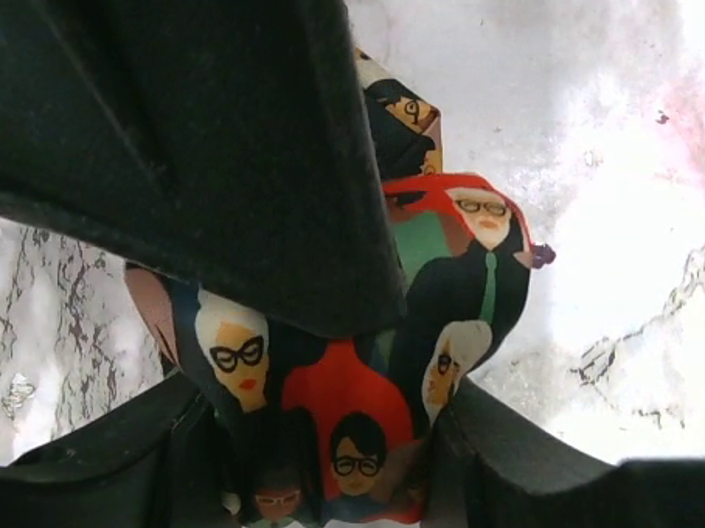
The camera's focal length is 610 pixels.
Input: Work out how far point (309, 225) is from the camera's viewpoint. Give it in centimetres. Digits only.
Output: 7.5
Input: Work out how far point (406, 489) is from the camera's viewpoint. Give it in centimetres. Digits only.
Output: 10.9
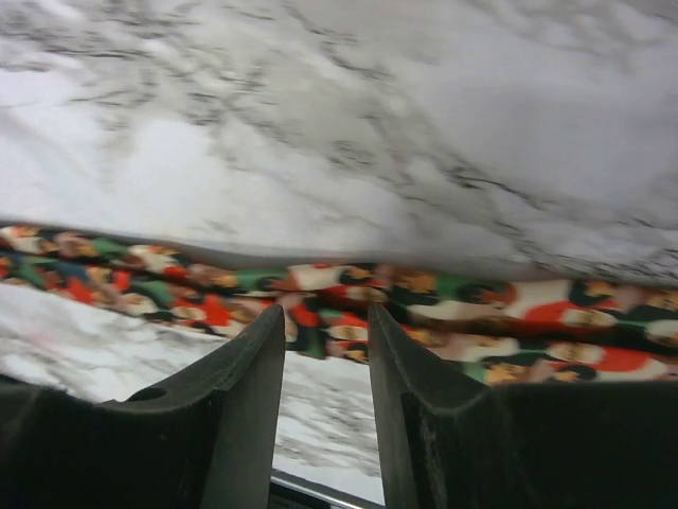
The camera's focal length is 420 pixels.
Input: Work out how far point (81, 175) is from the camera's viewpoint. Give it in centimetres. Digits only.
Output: 18.3
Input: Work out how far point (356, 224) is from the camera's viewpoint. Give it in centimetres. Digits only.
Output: 15.8
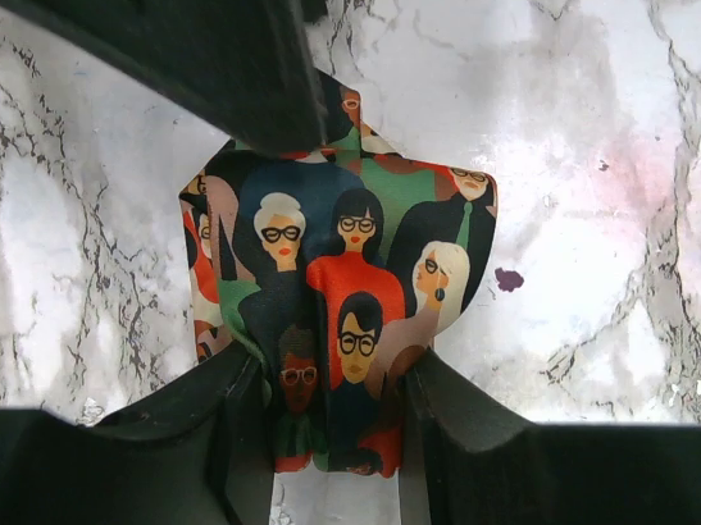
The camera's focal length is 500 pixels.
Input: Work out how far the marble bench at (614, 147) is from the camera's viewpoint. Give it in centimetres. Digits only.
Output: 16.5
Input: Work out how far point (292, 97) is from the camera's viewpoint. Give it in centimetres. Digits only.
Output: 8.9
